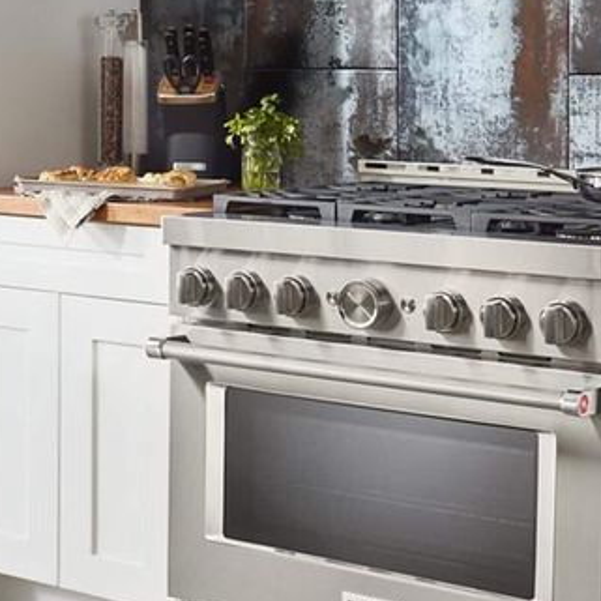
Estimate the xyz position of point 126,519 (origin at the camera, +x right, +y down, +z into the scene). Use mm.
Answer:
(-345, 435, 3894)

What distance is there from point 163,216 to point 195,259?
127 millimetres

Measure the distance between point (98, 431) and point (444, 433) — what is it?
0.88m

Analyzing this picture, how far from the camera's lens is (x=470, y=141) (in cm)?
403

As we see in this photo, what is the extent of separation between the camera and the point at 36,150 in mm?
4343

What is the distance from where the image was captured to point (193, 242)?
3.58 m

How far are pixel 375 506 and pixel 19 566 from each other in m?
0.99

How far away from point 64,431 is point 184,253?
1.87ft

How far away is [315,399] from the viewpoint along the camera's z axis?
3.46 meters

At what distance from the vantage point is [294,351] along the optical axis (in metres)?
3.47

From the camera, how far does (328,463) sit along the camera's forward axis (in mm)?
3469

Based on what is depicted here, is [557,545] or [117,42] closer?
[557,545]

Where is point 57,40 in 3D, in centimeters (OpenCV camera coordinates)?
(-54, -58, 438)

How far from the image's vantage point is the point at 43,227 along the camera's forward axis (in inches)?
156

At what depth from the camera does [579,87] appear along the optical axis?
388cm

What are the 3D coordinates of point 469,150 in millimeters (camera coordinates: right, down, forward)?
(342, -305, 4041)

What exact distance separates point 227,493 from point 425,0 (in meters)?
1.16

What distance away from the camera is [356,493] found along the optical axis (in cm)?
345

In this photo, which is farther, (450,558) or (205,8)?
(205,8)

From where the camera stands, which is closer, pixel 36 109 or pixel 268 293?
pixel 268 293

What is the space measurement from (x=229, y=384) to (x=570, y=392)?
0.71 meters
